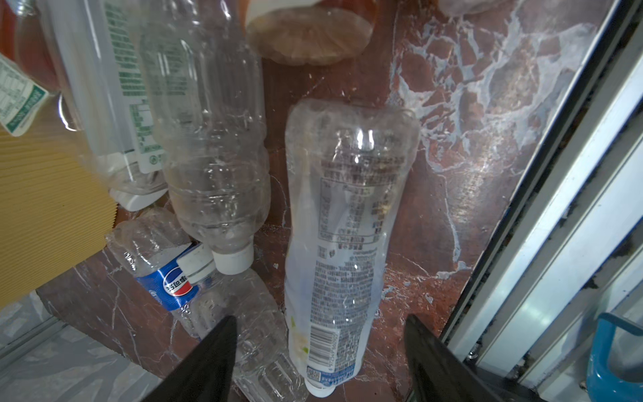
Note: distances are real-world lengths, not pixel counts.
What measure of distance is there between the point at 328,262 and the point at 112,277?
393 millimetres

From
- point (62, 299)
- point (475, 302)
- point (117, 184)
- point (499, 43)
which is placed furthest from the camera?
point (62, 299)

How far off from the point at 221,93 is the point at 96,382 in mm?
688

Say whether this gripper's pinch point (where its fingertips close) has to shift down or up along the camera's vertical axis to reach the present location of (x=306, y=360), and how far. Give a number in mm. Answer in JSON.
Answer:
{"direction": "down", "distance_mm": 43}

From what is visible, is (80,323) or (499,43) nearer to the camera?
(499,43)

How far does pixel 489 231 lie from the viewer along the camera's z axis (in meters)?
0.141

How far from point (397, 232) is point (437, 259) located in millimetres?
33

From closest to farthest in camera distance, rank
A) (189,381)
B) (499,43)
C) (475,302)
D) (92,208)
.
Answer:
(189,381) < (499,43) < (475,302) < (92,208)

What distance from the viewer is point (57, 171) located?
0.195 m

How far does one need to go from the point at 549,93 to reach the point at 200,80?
166mm

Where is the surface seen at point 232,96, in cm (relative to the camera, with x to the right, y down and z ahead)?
(-4.4, -4.8, 11.3)

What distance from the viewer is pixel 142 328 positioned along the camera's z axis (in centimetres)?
36.8

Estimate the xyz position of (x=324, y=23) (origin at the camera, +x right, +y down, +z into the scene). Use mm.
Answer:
(1, -60, 82)

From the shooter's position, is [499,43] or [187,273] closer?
[499,43]

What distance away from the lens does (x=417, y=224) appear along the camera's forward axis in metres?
0.154

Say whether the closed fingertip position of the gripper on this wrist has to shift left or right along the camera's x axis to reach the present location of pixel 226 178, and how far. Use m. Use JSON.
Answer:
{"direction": "left", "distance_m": 0.052}

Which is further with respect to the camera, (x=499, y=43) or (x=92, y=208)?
(x=92, y=208)

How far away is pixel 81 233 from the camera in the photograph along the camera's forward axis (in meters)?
0.242

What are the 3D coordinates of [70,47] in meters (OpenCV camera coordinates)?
(-0.122, -0.070, 0.110)

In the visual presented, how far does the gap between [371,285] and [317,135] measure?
80mm

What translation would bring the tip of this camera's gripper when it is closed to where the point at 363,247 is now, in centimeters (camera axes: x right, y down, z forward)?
(2.2, -2.9, 1.5)

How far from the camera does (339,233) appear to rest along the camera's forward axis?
0.105 m

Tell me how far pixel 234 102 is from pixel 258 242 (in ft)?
0.419

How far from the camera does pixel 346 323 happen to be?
12.5cm

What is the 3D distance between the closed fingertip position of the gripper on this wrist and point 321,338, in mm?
44

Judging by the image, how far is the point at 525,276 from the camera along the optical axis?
14.4 cm

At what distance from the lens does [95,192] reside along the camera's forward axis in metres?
0.227
